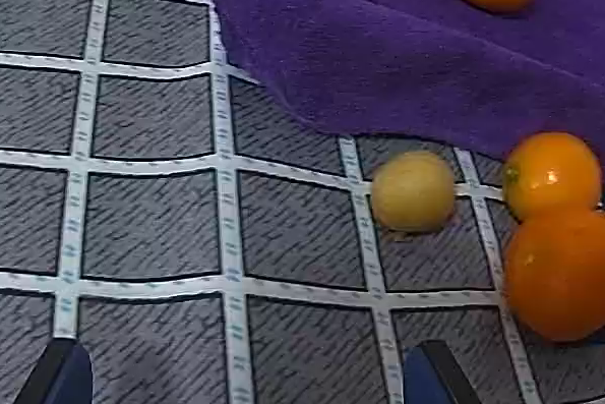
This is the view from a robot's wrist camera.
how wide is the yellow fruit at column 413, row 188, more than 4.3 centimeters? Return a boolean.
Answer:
False
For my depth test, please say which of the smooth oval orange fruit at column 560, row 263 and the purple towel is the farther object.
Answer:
The purple towel.
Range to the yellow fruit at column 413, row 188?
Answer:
17.2 centimeters.
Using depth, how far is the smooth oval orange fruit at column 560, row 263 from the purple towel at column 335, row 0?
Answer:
9.8 centimeters.
